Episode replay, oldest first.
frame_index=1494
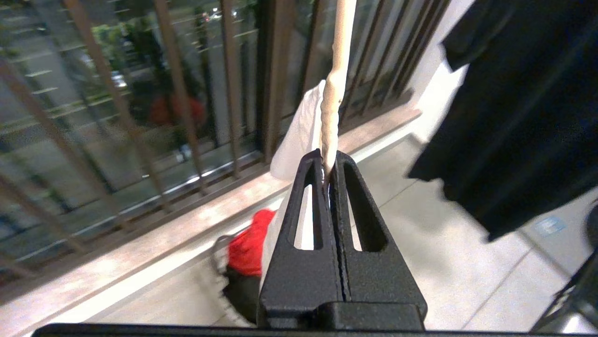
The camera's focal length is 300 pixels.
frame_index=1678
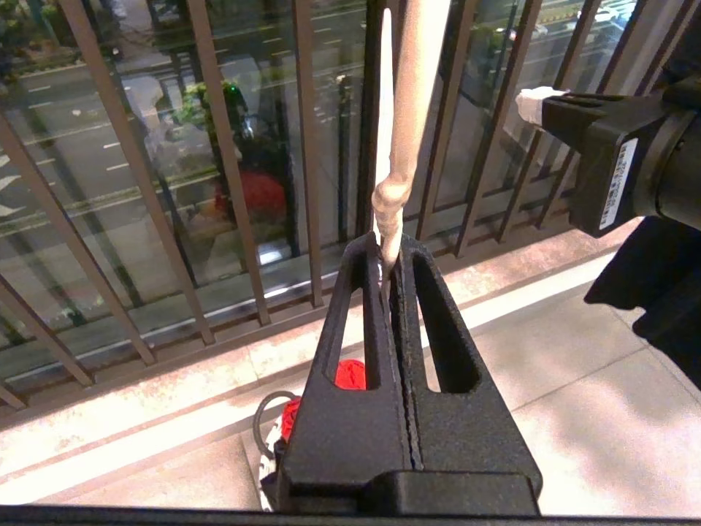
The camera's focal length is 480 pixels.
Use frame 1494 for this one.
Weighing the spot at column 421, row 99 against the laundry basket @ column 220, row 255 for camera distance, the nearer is the laundry basket @ column 220, row 255.
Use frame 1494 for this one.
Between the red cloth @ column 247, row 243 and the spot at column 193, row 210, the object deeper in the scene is the spot at column 193, row 210.
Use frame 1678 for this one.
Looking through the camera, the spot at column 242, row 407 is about 116.5 cm away.
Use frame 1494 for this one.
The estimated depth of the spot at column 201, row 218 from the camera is 110.3 cm.
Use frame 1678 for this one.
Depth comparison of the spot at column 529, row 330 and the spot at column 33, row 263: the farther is the spot at column 529, row 330.
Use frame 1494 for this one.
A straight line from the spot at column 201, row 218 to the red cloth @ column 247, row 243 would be 24.6 cm long.
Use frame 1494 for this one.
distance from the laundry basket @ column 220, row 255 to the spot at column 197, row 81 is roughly 55.0 cm
